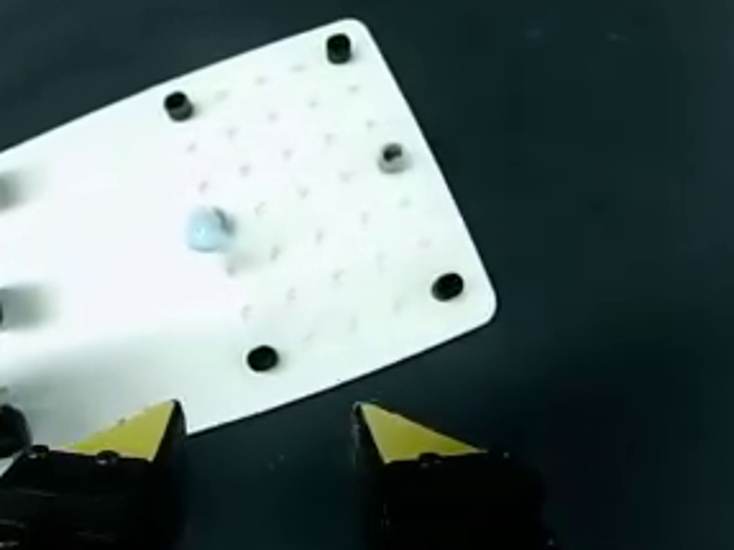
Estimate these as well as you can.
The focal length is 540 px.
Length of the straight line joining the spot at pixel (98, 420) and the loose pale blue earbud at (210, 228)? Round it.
4 in
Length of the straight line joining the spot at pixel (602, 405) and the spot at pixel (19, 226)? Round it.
11 in
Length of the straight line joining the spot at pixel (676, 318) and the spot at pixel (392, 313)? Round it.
6 in
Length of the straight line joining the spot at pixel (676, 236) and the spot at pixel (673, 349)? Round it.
2 in
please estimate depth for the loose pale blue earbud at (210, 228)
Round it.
8 in
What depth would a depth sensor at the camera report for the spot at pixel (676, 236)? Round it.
10 in
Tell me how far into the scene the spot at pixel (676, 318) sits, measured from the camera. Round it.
10 in
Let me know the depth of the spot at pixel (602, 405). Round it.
9 in
